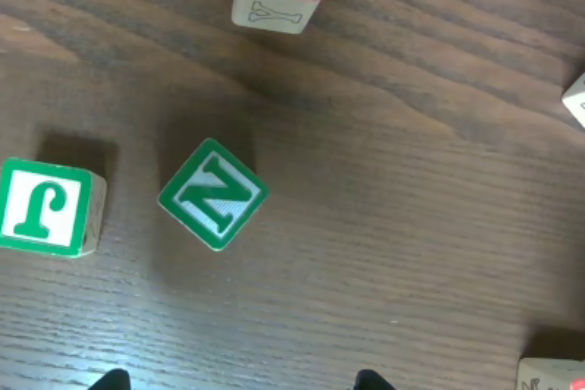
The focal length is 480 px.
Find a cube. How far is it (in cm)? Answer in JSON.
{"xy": [214, 192], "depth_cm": 16.5}
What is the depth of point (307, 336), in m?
0.200
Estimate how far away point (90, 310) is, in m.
0.191
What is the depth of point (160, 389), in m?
0.194
